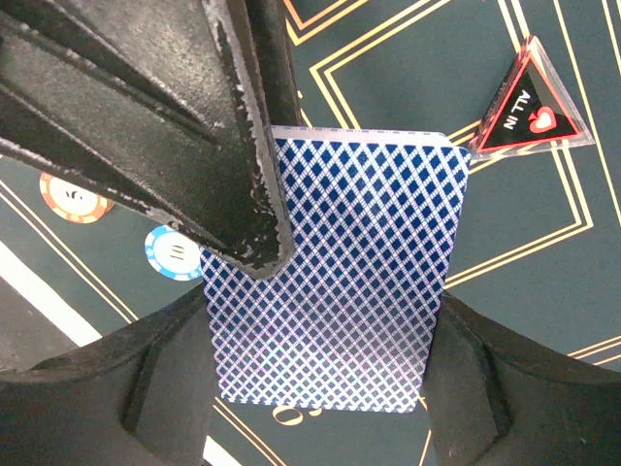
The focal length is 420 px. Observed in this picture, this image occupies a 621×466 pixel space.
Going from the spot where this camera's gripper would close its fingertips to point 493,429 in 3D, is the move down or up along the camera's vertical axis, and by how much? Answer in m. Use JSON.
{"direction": "down", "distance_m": 0.017}

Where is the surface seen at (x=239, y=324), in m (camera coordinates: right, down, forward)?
(-0.020, 0.026, 0.119)

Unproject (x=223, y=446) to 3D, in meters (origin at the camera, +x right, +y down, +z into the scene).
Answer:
(-0.080, 0.198, 0.393)

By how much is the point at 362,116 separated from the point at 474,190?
8.3cm

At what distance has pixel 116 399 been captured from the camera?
0.068 m

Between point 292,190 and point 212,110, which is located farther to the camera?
point 292,190

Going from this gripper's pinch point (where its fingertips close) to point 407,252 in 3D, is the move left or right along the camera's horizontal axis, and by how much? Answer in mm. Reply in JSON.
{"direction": "right", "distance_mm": 20}

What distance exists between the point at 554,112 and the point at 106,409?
24.3 cm

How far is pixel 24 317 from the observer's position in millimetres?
332

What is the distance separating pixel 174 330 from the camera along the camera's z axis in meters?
0.095

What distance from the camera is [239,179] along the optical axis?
8.4cm

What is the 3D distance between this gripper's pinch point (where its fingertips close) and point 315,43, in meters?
0.137

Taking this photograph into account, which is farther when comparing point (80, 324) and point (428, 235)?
point (80, 324)

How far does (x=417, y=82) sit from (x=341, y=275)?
15.7 cm

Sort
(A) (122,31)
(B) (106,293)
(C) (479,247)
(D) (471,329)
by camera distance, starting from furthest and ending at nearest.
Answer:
1. (B) (106,293)
2. (C) (479,247)
3. (D) (471,329)
4. (A) (122,31)

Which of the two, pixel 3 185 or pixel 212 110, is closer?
pixel 212 110

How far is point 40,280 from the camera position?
1.025 feet

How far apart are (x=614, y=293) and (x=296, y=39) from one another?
268 millimetres

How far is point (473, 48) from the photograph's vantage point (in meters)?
0.215

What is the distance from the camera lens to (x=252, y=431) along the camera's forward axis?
37.9 centimetres

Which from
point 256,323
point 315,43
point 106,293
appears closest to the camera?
point 256,323

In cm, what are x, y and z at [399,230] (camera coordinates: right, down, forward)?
(2.1, -0.1, 10.1)

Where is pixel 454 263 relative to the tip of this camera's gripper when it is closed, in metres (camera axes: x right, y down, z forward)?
(0.093, 0.003, 0.129)

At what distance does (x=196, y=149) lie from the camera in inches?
3.18

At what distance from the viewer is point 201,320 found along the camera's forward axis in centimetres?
11.1

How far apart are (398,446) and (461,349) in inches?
13.10

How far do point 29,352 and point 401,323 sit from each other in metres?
0.354
